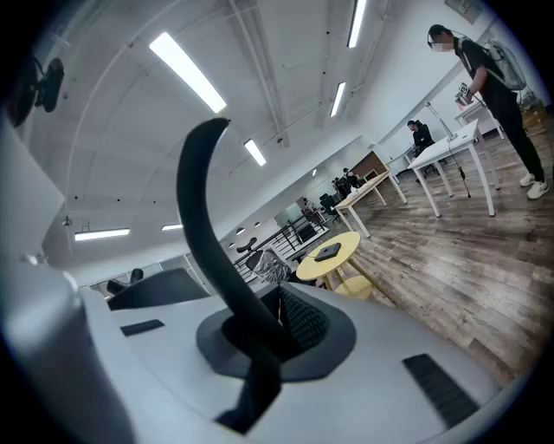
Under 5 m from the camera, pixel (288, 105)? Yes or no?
Yes.
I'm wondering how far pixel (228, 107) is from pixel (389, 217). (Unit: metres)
4.07 m.
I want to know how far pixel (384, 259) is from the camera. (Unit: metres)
1.39 m.
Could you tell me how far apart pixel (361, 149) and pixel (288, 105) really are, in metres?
4.00 m.
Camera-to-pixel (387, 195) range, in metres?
3.26 m.
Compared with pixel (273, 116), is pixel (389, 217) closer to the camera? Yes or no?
Yes.
